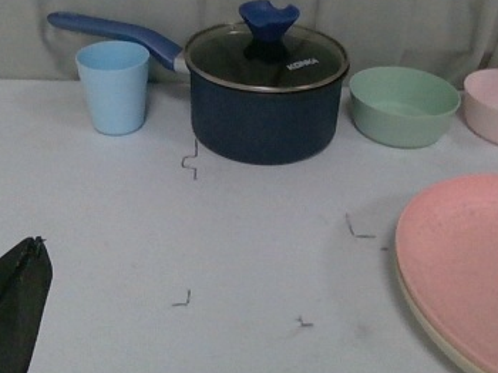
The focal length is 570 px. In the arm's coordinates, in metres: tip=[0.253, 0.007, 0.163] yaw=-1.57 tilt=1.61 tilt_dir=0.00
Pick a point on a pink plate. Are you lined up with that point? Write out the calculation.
Pink plate: pixel (488, 258)
Spot straight below the gripper: below the picture
Gap right in the picture ≈ 0.217 m
Gap up in the picture ≈ 0.268 m
Picture right, in the arm's axes = (cos(yaw), sin(yaw)) = (cos(-1.57), sin(-1.57)) = (0.001, -1.000)
Picture up, in the arm's axes = (-sin(yaw), cos(yaw)) = (1.000, 0.001)
Move = gap right · picture right + gap up · picture up = 0.217 · (0.001, -1.000) + 0.268 · (1.000, 0.001) = (0.268, -0.217) m
Target = tip + move = (0.253, 0.007) + (0.268, -0.217) = (0.521, -0.210) m
Length of the move = √(0.268² + (-0.217)²) = 0.345 m
Lined up (within 0.02 m)? 0.345 ≥ 0.02, so no
